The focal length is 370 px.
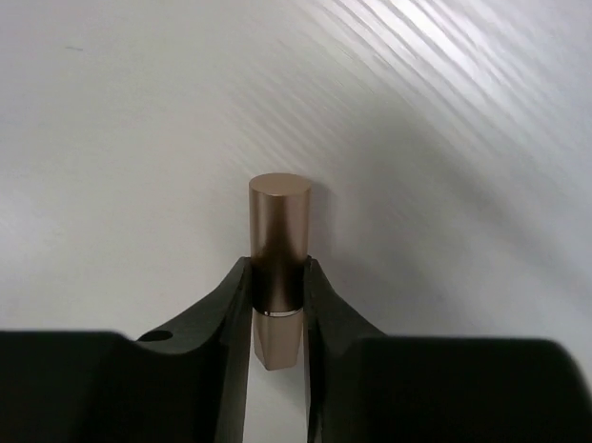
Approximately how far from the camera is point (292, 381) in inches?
7.43

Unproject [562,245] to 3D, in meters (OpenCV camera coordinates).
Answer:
(0.099, 0.009, 0.137)

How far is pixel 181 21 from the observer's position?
0.150 m

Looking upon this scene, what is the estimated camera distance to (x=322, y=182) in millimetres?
154

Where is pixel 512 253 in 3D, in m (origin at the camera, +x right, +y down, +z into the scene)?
(0.083, 0.013, 0.143)

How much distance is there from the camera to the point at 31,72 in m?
0.175

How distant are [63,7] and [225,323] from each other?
162 mm

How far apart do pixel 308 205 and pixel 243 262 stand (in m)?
0.032

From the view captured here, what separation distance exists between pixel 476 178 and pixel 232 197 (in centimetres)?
10.0

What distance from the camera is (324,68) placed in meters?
0.141

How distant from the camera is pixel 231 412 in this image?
0.313ft

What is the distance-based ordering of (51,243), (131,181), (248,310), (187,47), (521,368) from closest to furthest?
(521,368) → (248,310) → (187,47) → (131,181) → (51,243)

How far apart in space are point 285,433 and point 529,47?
208 mm

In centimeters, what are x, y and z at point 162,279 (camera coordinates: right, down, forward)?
(-6.9, 3.0, 19.1)

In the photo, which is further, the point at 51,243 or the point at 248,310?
the point at 51,243

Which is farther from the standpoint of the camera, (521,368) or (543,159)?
(543,159)

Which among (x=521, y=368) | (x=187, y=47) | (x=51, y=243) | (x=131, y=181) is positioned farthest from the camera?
(x=51, y=243)

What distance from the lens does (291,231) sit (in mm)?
130

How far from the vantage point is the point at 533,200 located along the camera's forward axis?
135 mm

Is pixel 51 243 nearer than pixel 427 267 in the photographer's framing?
No

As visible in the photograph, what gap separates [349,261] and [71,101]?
0.487 feet

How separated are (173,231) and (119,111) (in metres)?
0.059

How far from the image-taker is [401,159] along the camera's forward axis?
0.143 m
